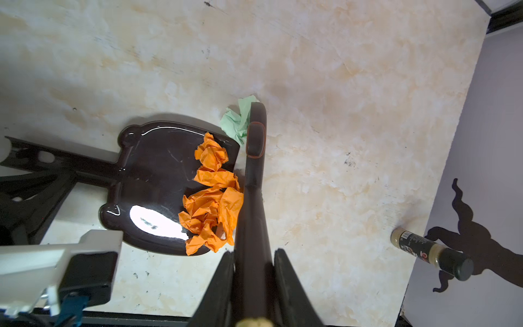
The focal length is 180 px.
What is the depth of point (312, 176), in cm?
31.7
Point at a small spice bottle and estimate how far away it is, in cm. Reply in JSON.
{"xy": [449, 260], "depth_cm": 29.8}
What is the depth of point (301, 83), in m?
0.296
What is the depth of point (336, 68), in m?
0.312
